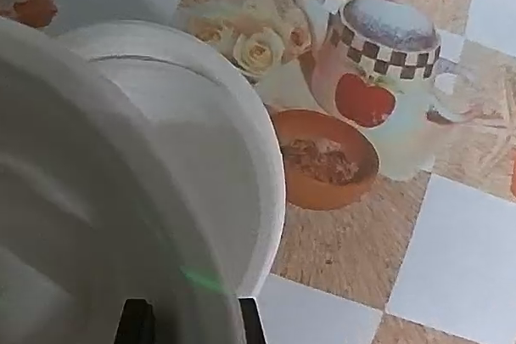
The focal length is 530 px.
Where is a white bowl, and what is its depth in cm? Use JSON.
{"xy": [210, 127], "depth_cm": 18.4}
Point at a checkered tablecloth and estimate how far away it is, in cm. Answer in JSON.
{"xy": [481, 194], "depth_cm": 19.7}
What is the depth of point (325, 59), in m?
0.216
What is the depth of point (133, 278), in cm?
12.5
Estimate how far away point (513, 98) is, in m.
0.194
